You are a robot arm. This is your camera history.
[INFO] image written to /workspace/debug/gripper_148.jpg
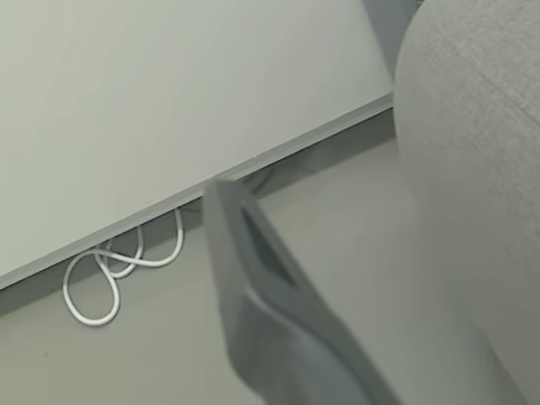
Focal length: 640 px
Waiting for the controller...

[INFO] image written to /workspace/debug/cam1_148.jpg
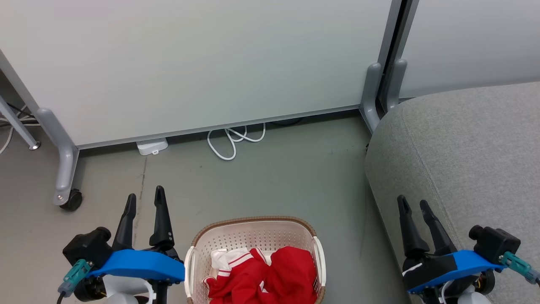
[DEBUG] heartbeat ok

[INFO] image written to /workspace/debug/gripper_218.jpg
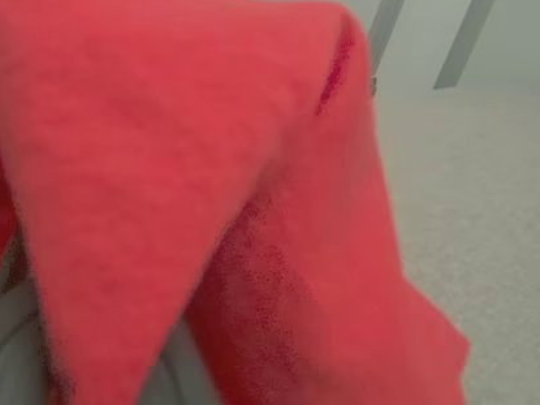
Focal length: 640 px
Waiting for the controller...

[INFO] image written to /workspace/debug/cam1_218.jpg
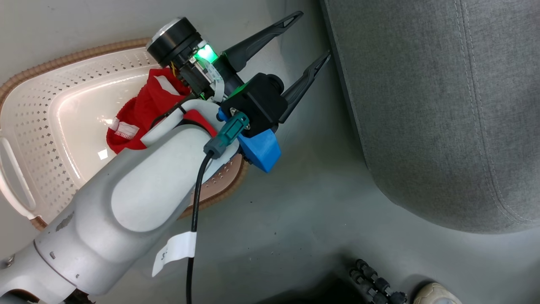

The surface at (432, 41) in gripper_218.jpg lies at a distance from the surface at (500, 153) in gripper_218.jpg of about 30.4 inches.
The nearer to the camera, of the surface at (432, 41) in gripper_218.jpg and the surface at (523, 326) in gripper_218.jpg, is the surface at (523, 326) in gripper_218.jpg.
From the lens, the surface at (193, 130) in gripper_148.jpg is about 31.3 inches away.
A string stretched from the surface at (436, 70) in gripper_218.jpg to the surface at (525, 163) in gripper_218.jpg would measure 30.4 inches.
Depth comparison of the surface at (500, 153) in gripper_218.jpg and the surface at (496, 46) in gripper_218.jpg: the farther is the surface at (496, 46) in gripper_218.jpg.
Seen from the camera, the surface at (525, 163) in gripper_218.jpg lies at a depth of 18.9 inches.
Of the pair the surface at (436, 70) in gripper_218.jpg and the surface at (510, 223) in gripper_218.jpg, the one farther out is the surface at (436, 70) in gripper_218.jpg.
